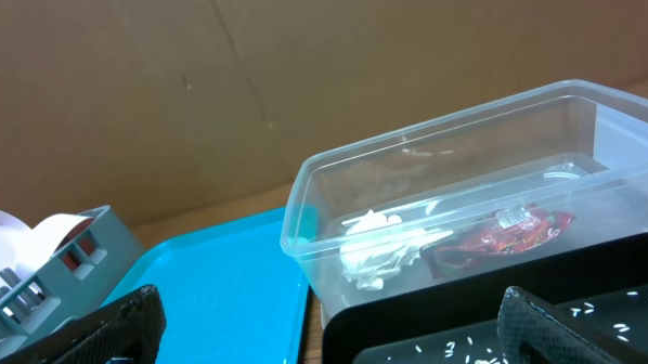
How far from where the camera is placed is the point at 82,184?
700 millimetres

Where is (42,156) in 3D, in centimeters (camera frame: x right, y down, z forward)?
(-53.9, -4.9, 67.6)

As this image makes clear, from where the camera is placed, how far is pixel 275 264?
44.3 centimetres

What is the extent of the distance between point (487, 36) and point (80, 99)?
0.678 m

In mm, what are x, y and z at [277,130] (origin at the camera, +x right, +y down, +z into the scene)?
(-80, -90, 613)

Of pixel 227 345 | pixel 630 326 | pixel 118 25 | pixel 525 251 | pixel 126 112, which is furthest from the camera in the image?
pixel 126 112

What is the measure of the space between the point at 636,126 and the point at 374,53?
0.348m

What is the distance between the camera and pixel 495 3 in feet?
1.620

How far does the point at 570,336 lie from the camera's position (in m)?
0.067

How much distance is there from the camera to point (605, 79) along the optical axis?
53.6 cm

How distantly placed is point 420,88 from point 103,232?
538 mm

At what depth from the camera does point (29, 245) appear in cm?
46.7

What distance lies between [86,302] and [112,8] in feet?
1.409

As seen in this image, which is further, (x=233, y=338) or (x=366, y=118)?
(x=366, y=118)

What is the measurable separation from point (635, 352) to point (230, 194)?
2.189ft

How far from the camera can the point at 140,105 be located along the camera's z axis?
0.607 meters

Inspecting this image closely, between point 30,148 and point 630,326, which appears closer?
point 630,326

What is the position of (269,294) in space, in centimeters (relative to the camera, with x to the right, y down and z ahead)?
(-6.1, 12.6, 39.9)

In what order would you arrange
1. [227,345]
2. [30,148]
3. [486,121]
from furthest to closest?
[30,148] → [486,121] → [227,345]

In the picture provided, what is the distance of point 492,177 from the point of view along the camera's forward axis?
1.398ft

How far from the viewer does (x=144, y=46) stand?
556 millimetres

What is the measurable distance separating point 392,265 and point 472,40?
383 millimetres
